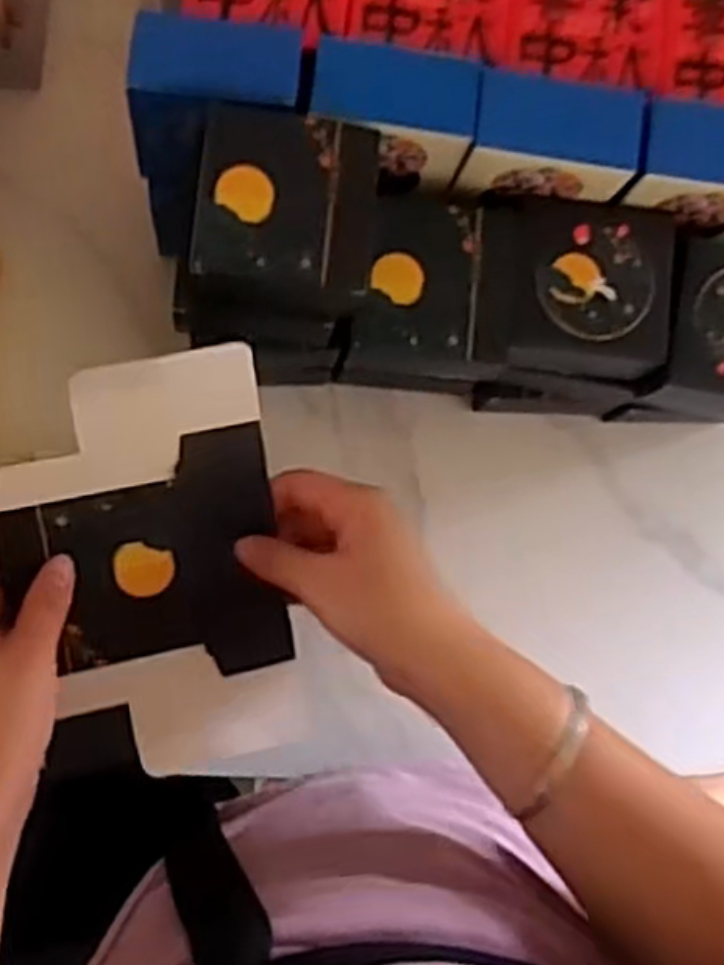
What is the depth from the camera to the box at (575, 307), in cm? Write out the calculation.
Edge pixels: (476, 294), (672, 294)
Physical size across the view: about 11.0 cm
Size in pixels = 672 - 476 = 196 px
Focal length: about 1050 px
Depth = focal length * physical size / size in pixels = 1050 * 11.0 / 196 = 58.9 cm
